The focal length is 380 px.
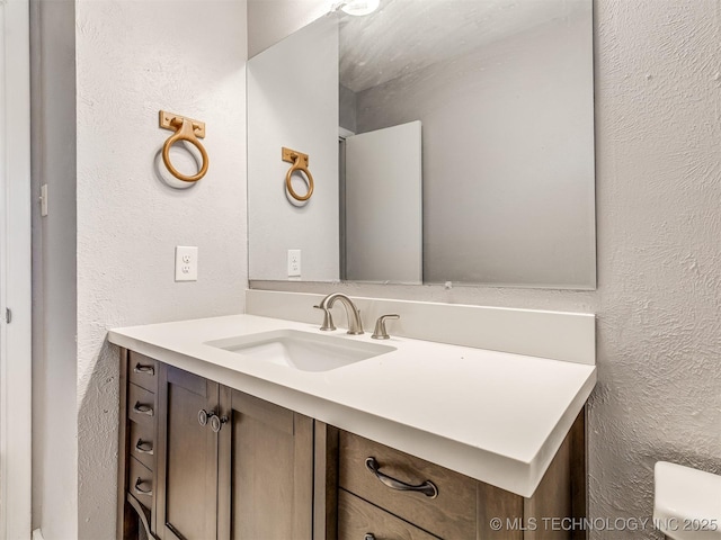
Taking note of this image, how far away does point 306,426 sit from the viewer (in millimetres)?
640

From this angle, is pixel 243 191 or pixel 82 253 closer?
pixel 82 253

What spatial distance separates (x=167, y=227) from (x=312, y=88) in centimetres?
72

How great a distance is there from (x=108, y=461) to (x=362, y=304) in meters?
0.90

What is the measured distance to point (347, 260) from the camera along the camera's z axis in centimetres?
127

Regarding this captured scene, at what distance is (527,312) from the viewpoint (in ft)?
2.81

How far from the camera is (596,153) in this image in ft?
2.67

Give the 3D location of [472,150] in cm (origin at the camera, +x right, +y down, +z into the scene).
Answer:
(30, -32, 102)

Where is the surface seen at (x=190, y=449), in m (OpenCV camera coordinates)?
(-0.40, 0.43, 0.91)

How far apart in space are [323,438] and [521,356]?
1.60ft

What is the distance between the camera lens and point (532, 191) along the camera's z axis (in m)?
0.92

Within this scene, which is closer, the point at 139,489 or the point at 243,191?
the point at 139,489

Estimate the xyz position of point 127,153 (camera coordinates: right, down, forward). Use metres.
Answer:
(-0.72, -0.36, 1.18)

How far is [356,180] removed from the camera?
1.27 meters

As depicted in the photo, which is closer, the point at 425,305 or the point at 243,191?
the point at 425,305

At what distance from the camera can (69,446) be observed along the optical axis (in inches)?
44.8

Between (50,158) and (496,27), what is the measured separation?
1395 mm

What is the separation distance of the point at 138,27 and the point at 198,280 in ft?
2.73

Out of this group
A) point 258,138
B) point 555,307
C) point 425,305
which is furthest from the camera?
point 258,138

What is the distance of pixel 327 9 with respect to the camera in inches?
52.2

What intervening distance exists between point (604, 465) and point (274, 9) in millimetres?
1762

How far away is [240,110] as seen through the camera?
1.50 m

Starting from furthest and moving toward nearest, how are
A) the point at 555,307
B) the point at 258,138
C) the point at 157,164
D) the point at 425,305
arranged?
the point at 258,138
the point at 157,164
the point at 425,305
the point at 555,307
